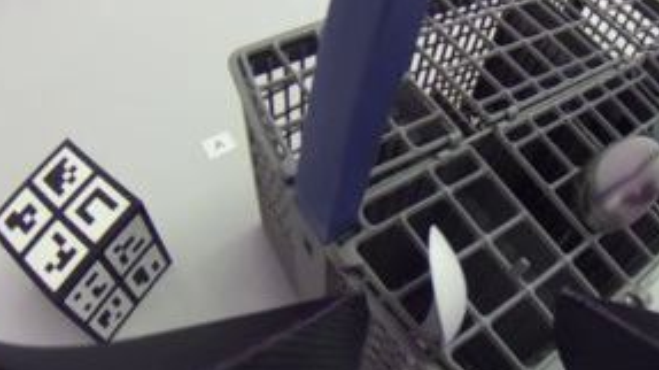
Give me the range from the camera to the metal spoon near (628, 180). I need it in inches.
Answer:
around 5.4 inches
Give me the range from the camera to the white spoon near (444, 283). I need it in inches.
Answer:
around 4.9 inches
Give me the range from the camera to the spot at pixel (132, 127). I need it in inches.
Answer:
around 12.4 inches
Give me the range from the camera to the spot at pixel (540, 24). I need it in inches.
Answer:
around 8.5 inches
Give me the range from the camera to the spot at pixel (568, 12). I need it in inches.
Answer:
around 8.5 inches
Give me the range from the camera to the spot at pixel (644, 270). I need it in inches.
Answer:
around 5.5 inches
